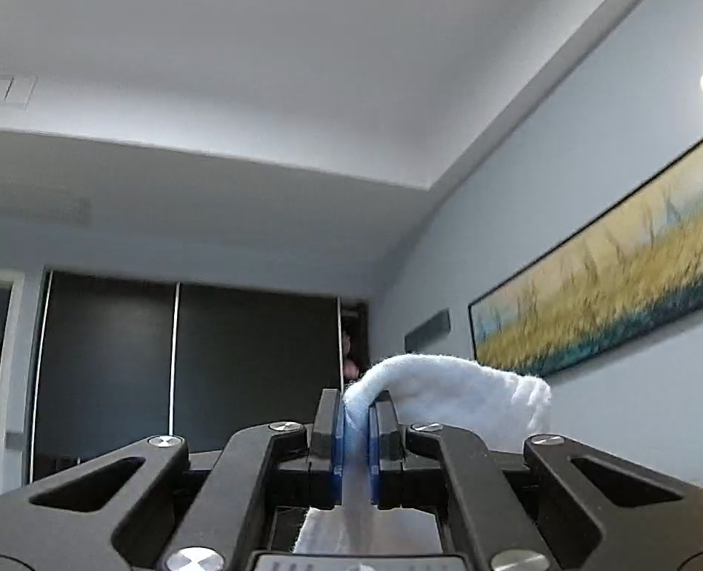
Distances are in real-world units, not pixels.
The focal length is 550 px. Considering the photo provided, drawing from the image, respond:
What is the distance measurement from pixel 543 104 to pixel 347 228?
3.521 feet

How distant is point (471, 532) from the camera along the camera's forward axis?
6.5 centimetres

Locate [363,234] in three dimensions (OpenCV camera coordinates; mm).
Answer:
(55, -236, 2529)

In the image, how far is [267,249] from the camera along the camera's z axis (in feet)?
8.587

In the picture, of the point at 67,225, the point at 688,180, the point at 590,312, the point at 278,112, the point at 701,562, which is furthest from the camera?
the point at 67,225

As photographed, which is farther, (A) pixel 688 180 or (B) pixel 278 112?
(B) pixel 278 112

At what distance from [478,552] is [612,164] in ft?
5.234

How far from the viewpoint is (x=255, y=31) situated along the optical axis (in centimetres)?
168.6

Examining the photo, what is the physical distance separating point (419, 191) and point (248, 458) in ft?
7.253

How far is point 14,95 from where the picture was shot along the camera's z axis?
1769 millimetres

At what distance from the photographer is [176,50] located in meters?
1.735

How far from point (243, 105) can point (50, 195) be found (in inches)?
37.89

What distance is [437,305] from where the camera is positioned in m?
2.265

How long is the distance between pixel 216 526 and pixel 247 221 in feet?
7.840

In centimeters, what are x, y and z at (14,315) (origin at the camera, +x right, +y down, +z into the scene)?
(-159.0, 14.9, 223.8)

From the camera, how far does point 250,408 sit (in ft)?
7.963

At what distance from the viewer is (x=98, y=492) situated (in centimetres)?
7.9

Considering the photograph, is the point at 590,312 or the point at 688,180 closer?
the point at 688,180

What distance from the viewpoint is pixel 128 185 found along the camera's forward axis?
2.109 m

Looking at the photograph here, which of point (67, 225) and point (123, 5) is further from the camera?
point (67, 225)

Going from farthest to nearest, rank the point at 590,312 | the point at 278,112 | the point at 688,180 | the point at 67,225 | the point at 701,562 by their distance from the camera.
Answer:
the point at 67,225
the point at 278,112
the point at 590,312
the point at 688,180
the point at 701,562

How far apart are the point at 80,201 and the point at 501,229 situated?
1751 mm

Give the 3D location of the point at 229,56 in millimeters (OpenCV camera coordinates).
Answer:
(-433, -799, 1776)
